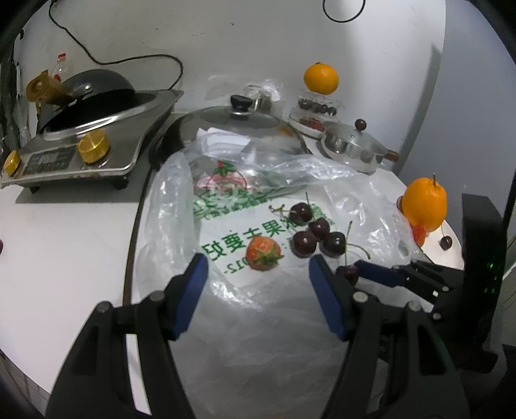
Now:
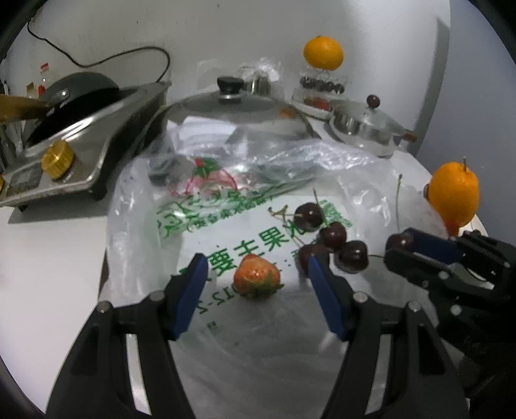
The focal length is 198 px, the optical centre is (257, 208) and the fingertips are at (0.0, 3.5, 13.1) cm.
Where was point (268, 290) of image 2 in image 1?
[273, 258]
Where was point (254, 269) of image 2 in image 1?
[264, 242]
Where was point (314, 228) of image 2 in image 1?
[305, 222]
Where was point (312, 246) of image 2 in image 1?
[302, 233]
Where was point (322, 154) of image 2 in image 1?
[314, 166]
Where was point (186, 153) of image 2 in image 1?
[211, 155]
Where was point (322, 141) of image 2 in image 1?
[314, 157]
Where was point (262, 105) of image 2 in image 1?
[267, 124]
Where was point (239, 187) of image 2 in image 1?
[248, 187]
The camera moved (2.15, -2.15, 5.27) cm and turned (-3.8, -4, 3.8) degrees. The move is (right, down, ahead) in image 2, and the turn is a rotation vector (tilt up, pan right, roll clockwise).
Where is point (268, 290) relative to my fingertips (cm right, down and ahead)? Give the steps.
Match in image 1: (273, 258)
Lens distortion: small
With the camera's turn undone = (273, 258) rotated by (3.8, 4, -3.8) degrees = (290, 243)
Parallax in y = 243 − 290 = -47 px
Pixels from centre = 243 − 208 = 35 px
Depth = (focal length × move down − pixels from centre × move ahead) ÷ parallax = (198 × (-2.15) − 35 × 5.27) ÷ (-47) = (-425.7 − 184.45) ÷ (-47) = -610.15 ÷ (-47) = 13.0 cm
Right of the camera ≈ 0.8 cm
Down from the camera ≈ 5.8 cm
Offset = (right, down, depth) − fingertips = (0.8, 5.8, 13.0) − (0.0, 3.5, 13.1) = (0.8, 2.3, -0.1) cm
Between the fingers? no
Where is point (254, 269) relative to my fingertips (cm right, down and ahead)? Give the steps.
Match in image 1: (264, 242)
Lens distortion: small
With the camera's turn undone = (264, 242) rotated by (3.8, 4, -3.8) degrees = (280, 228)
Parallax in y = 228 − 269 = -41 px
Pixels from centre = 228 − 208 = 20 px
Depth = (focal length × move down − pixels from centre × move ahead) ÷ parallax = (198 × (-2.15) − 20 × 5.27) ÷ (-41) = (-425.7 − 105.4) ÷ (-41) = -531.1 ÷ (-41) = 13.0 cm
Right of the camera ≈ -0.1 cm
Down from the camera ≈ 4.2 cm
Offset = (right, down, depth) − fingertips = (-0.1, 4.2, 13.0) − (0.0, 3.5, 13.1) = (-0.1, 0.7, -0.1) cm
Between the fingers? yes
